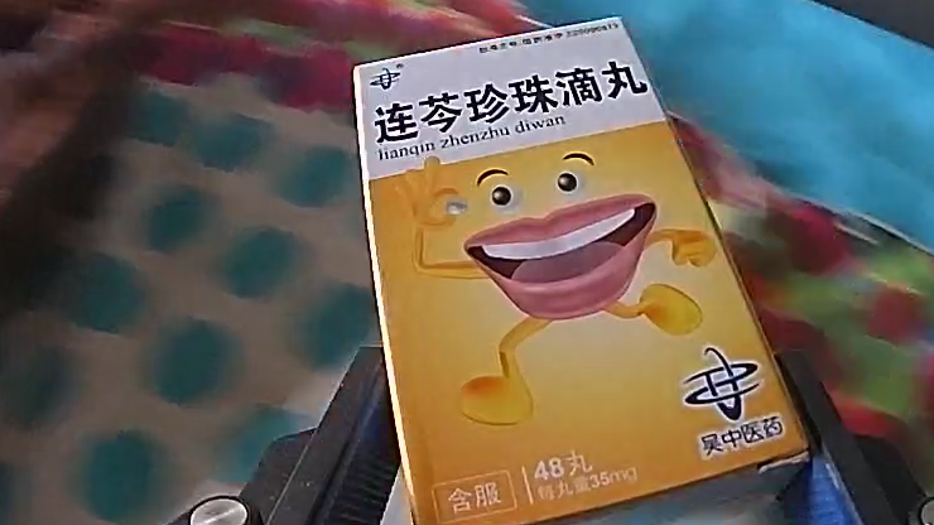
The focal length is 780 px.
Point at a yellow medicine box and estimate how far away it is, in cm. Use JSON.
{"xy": [578, 361], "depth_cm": 9.7}
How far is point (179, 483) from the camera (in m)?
0.15
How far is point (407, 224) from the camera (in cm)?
11.1
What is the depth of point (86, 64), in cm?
20.7
